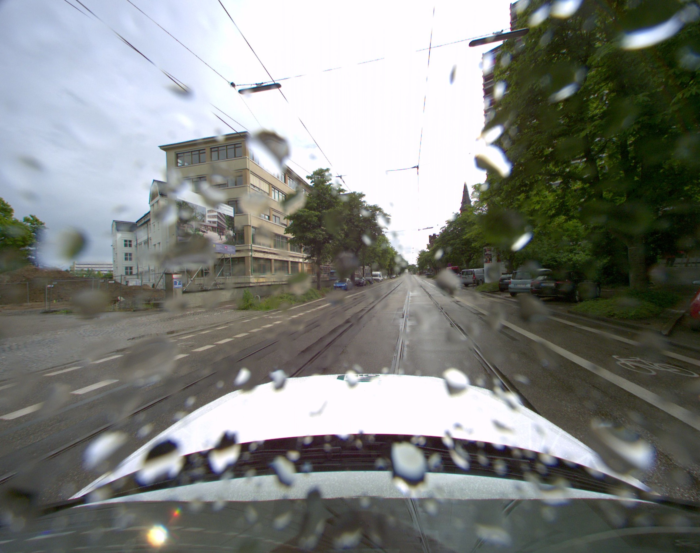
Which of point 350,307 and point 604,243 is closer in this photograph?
point 350,307

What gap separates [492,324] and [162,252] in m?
55.3

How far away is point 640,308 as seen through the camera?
774cm

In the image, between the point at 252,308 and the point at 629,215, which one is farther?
the point at 252,308

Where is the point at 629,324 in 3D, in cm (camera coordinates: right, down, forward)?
(689, 123, 656)

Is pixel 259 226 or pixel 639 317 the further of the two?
pixel 259 226

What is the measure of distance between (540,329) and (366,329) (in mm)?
4487

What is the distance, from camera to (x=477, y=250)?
140 ft

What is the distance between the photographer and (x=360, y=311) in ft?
36.8

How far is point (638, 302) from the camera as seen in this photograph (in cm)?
815

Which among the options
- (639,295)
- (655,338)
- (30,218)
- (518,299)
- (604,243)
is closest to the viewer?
(655,338)

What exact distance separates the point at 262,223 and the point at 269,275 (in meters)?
7.64

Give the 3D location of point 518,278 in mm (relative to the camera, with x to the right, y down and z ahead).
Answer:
(9431, 206, 15075)

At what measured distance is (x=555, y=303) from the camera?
11690 mm

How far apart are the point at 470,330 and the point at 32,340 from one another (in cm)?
1252

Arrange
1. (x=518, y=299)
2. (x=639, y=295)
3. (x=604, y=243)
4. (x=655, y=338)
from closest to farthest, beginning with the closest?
(x=655, y=338) → (x=639, y=295) → (x=518, y=299) → (x=604, y=243)

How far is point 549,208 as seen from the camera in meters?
14.2

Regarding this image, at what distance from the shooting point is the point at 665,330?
5710 millimetres

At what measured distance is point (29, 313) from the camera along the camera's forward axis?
16352mm

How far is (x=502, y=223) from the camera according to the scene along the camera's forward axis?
22.2 meters

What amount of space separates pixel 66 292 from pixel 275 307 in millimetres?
27175

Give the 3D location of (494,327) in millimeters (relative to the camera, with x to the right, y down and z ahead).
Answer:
(3802, 1401, 7114)

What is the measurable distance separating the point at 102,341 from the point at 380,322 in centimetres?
815
